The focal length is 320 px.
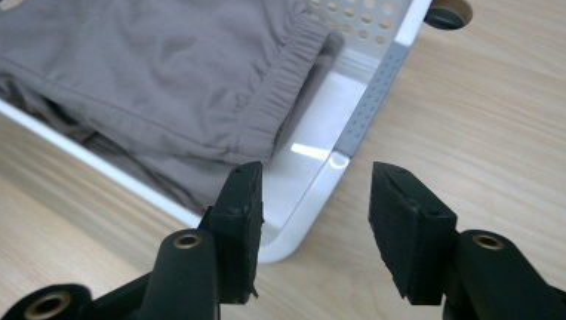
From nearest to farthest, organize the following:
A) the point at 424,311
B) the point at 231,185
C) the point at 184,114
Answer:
the point at 231,185 < the point at 424,311 < the point at 184,114

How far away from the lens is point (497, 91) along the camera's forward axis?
260 mm

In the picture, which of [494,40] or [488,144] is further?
[494,40]

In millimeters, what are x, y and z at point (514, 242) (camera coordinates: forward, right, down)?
(210, 155, 55)

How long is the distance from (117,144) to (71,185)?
1.98 inches

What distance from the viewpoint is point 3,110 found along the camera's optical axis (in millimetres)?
186

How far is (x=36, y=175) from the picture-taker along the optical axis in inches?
10.34

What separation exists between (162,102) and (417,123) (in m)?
0.195

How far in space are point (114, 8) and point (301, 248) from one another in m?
0.254

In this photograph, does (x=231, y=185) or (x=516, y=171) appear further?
(x=516, y=171)

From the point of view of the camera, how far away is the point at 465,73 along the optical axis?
0.270 meters

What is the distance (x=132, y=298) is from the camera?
0.064 m

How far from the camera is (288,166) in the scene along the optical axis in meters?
0.246

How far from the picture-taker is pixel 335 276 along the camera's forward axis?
0.692ft

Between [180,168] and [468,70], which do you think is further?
[468,70]

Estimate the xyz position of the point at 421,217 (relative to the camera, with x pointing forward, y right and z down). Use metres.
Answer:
(0.070, 0.031, 0.013)

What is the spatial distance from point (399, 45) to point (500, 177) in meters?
0.129

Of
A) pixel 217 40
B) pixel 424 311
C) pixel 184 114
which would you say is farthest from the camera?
pixel 217 40

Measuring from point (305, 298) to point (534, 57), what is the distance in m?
0.276

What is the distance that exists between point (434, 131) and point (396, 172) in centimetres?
18.3

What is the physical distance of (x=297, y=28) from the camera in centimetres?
25.6

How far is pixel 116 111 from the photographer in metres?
0.234

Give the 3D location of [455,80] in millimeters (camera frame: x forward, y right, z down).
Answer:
(268, 145, -66)
